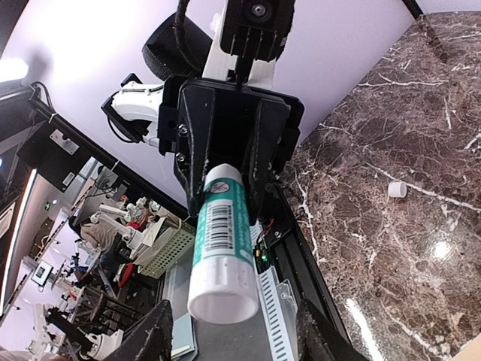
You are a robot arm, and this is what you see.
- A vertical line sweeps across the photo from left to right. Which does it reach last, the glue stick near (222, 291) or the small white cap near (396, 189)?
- The small white cap
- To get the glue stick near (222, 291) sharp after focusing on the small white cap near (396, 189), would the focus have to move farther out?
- No
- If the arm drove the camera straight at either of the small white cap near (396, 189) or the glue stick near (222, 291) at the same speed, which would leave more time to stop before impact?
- The small white cap
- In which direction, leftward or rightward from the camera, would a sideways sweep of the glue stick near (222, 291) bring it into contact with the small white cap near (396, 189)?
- Rightward
